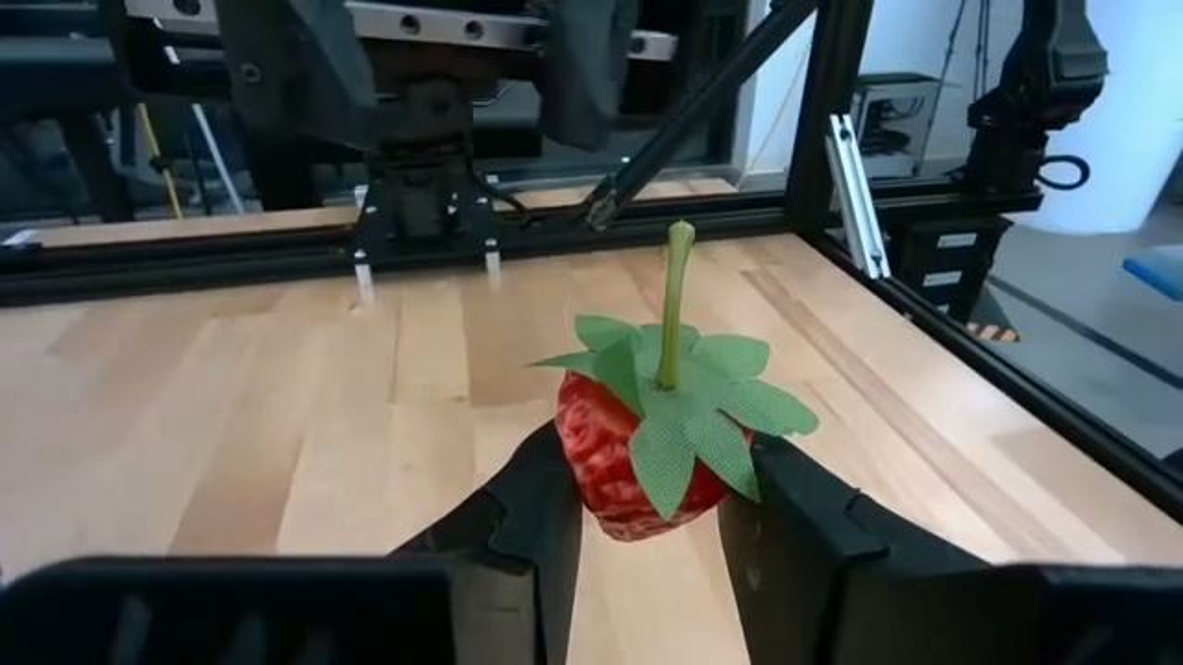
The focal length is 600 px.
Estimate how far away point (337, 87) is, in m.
0.14
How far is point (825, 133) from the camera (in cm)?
53.6
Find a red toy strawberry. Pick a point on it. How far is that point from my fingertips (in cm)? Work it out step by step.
Where the fingertips would meet: at (652, 443), depth ≈ 11.0 cm
Red toy strawberry: at (668, 403), depth ≈ 8.7 cm
Forward = object depth − fingertip depth = 8.7 − 11.0 = -2.3 cm
Right of the fingertips ≈ 0.0 cm
Down from the fingertips ≈ -1.0 cm
Distance = √(forward² + right² + down²) = √((-2.3)² + 0.0² + (-1.0)²) = 2.5 cm
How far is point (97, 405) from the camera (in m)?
0.36
